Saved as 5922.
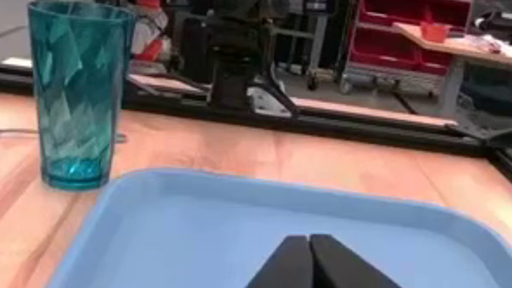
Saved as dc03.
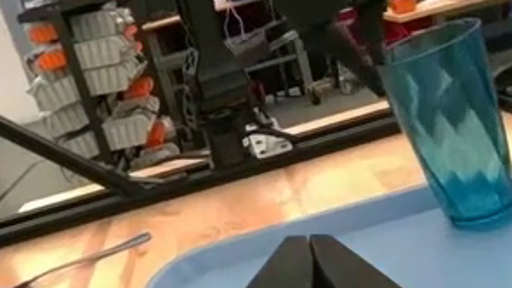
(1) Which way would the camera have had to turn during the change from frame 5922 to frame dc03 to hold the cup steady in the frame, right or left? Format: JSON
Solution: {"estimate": "right"}
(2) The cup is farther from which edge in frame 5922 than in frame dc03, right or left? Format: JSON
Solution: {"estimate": "right"}
